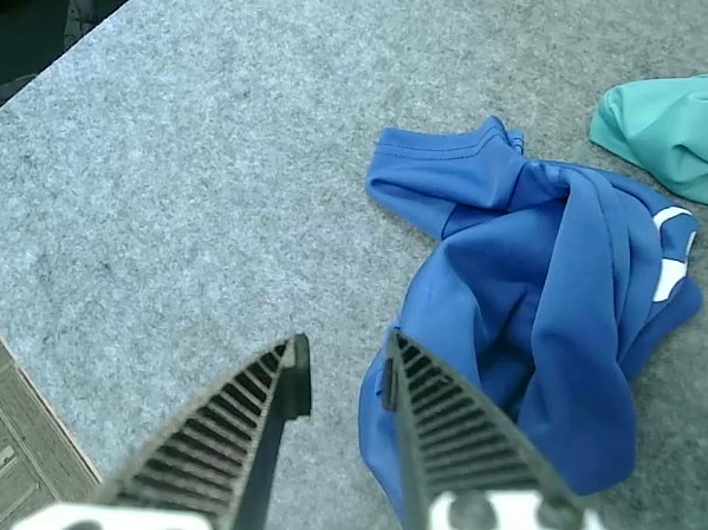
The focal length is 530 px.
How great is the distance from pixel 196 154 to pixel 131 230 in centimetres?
6.5

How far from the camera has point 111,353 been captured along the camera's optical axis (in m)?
0.314

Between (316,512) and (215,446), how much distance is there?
20.8cm

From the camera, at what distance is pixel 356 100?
1.141 ft

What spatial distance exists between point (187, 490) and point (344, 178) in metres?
0.265

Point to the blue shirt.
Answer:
[534, 320]

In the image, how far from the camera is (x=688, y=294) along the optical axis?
0.850ft

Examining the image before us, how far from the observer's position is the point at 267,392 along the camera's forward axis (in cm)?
10.9

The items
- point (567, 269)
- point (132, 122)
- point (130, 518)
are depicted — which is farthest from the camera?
point (132, 122)

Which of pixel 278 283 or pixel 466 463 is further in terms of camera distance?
pixel 278 283

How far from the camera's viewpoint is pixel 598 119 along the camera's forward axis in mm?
313

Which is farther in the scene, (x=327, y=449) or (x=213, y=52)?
(x=213, y=52)

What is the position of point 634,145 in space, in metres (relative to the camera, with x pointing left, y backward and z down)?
(-0.149, -0.287, -0.064)

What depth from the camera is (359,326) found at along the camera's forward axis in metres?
0.303

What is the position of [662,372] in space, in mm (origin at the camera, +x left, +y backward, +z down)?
(-159, -279, 55)

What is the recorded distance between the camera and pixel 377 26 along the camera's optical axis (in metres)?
0.363

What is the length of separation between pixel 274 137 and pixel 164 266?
10.8 centimetres

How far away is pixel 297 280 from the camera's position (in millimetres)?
315
